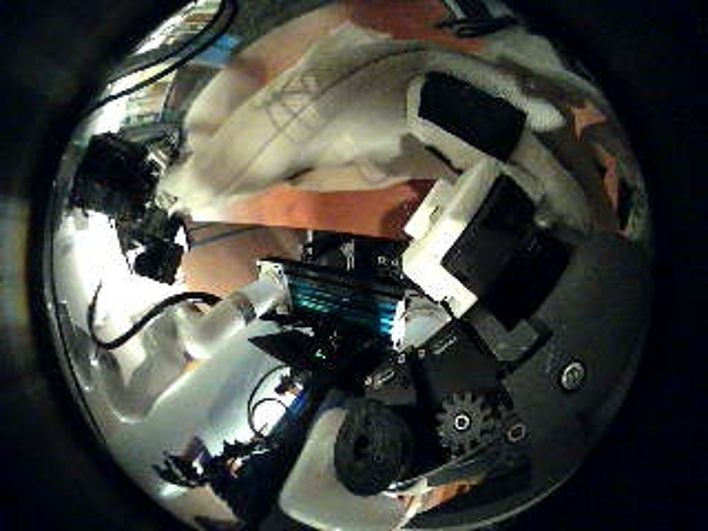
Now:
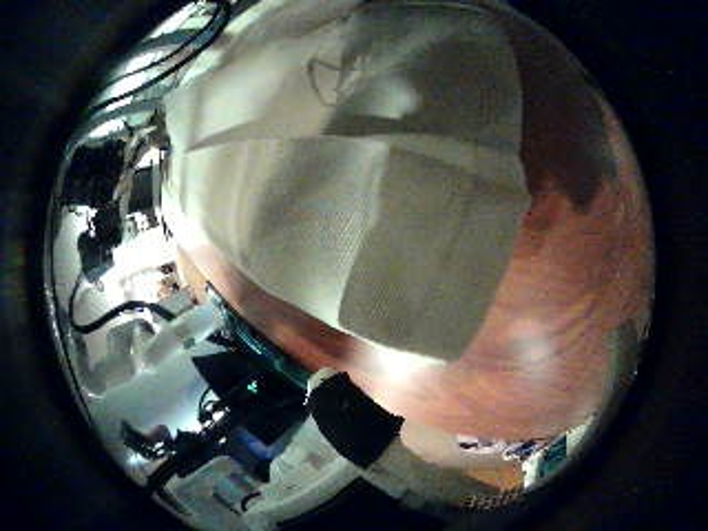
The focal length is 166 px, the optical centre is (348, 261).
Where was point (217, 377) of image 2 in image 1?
[282, 348]
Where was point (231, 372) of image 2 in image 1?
[293, 346]
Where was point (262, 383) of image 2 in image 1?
[330, 344]
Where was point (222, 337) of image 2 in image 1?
[279, 314]
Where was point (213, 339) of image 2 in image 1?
[270, 317]
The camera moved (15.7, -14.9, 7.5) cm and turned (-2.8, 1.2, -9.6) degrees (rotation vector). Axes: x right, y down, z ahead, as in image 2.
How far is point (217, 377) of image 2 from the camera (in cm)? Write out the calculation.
Match in image 1: (282, 348)
Lens distortion: too large to triangulate
Depth by eye ~ 34.4 cm
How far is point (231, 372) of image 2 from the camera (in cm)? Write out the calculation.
Match in image 1: (293, 346)
Lens distortion: too large to triangulate
Depth by eye ~ 39.5 cm
